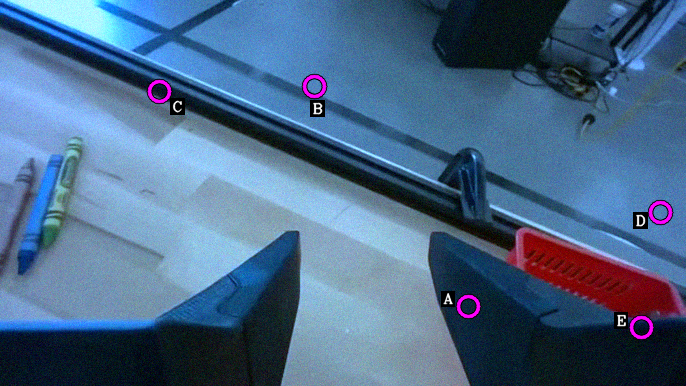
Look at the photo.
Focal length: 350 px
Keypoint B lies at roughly 175.9 cm from the camera.
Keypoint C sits 31.9 cm from the camera.
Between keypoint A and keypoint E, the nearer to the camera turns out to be keypoint E.
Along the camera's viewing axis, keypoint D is 170.6 cm out.
